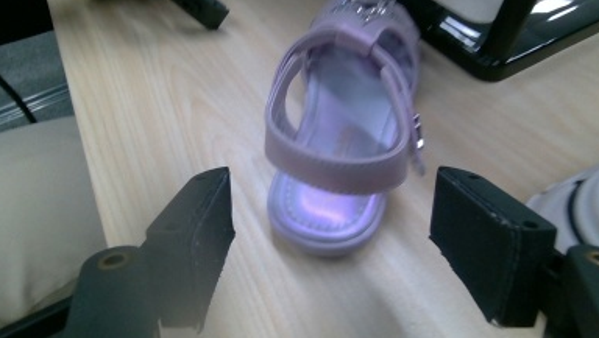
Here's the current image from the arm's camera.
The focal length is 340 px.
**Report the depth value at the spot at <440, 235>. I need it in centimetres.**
Around 9.6 centimetres.

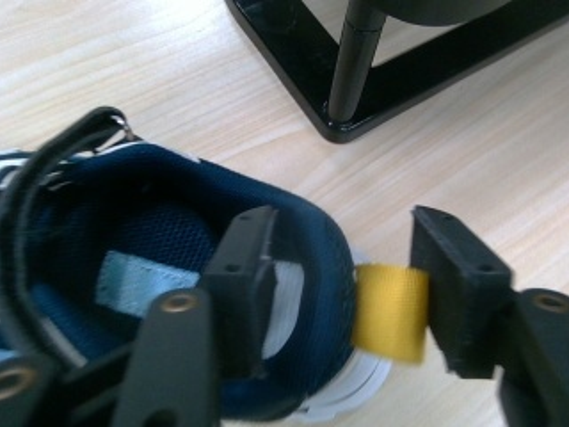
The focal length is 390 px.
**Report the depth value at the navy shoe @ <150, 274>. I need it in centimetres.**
Around 13.2 centimetres.

